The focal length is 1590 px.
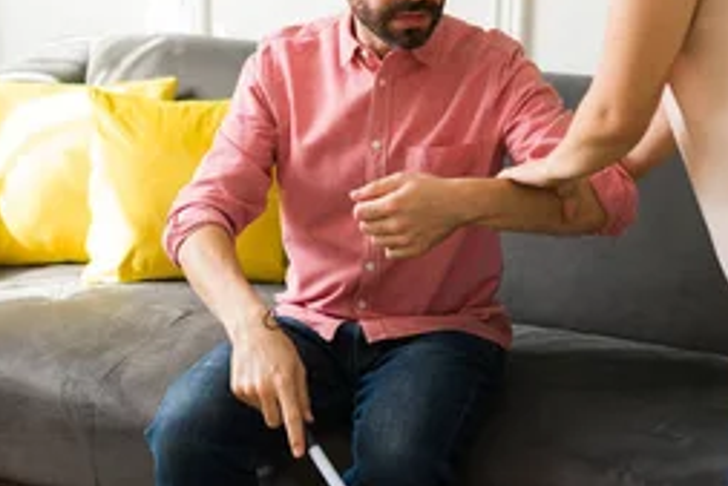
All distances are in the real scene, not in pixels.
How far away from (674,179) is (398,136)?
1.93 feet

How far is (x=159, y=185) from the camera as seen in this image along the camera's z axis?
2801 mm

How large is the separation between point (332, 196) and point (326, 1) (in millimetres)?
1058

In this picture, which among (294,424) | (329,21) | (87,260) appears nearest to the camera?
(294,424)

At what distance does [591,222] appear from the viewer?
202cm

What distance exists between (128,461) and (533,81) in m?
0.84

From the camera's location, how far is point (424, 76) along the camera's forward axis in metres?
2.28

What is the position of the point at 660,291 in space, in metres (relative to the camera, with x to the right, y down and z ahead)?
(0.49, 0.08, 2.62)

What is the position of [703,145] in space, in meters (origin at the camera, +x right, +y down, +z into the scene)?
(0.37, -0.11, 1.74)

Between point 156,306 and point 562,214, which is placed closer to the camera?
point 562,214

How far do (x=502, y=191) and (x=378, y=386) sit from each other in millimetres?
424

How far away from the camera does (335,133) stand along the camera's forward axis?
90.1 inches

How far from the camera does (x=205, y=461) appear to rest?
213cm

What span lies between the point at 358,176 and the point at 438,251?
158 millimetres

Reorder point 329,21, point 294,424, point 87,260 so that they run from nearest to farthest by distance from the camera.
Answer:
1. point 294,424
2. point 329,21
3. point 87,260

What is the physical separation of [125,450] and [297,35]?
0.68 metres

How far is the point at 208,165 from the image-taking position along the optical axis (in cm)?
231

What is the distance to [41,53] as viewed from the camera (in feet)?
10.8

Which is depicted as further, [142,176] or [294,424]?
[142,176]

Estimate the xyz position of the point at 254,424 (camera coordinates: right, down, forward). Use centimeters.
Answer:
(-15, 24, 218)

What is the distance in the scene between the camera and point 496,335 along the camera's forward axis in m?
2.35

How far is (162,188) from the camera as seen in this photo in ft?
9.18

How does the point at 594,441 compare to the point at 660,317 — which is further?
the point at 660,317
